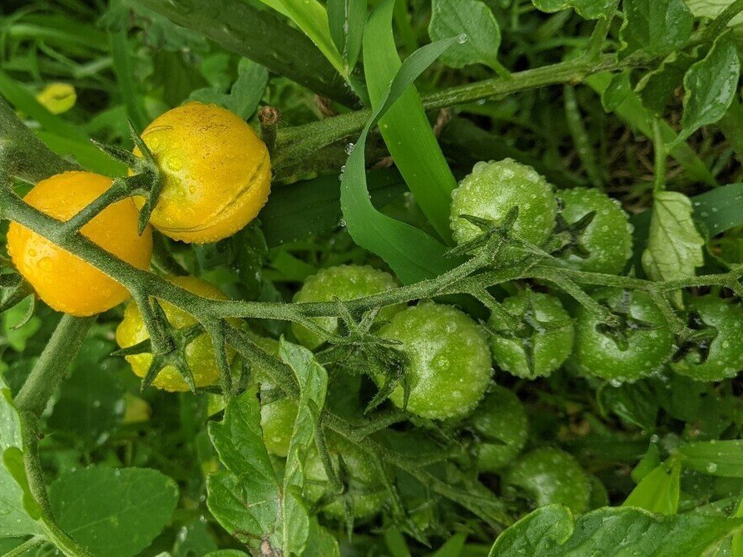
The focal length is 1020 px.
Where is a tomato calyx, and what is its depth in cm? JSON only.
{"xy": [136, 181], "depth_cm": 18.1}
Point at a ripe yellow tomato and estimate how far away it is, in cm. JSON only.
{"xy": [66, 266], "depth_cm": 18.4}
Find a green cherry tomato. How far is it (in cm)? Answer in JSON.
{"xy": [440, 360], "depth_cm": 19.8}
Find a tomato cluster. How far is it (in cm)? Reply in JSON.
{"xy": [423, 327], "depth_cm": 20.1}
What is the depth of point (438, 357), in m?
0.198
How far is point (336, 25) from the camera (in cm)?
20.6
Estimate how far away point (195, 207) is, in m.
0.188
